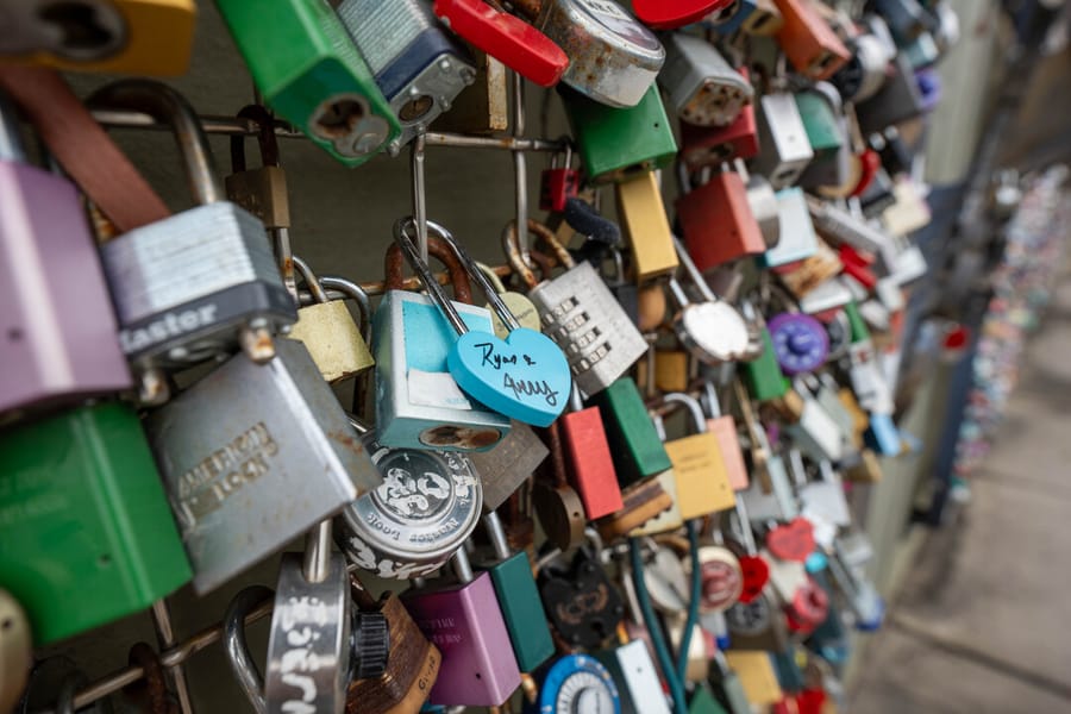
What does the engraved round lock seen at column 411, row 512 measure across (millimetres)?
47 millimetres.
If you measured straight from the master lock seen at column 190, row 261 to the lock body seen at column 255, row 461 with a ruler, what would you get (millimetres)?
51 millimetres.
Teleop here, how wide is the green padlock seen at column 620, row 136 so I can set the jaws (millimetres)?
41 millimetres.
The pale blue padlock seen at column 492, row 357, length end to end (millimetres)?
75 millimetres.
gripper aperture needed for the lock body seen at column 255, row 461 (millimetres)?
49 millimetres.
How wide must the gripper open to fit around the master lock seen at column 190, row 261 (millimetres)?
37 millimetres.
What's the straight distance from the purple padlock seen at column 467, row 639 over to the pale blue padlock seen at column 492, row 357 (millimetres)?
103 millimetres.
